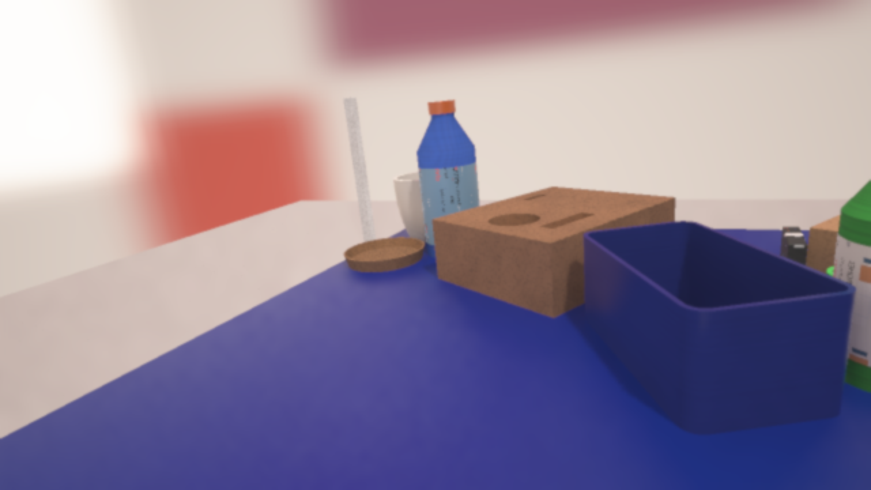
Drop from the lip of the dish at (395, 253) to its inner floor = 10mm
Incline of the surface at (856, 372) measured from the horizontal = 90 deg
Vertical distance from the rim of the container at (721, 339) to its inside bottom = 64mm
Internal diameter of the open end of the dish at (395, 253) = 89mm
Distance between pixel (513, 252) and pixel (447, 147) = 172mm
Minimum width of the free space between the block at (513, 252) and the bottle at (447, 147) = 28mm
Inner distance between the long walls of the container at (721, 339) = 79mm
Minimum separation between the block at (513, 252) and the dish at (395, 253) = 55mm
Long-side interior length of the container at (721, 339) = 147mm
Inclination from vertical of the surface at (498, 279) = 0 deg
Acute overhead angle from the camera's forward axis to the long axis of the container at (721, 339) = 2 deg
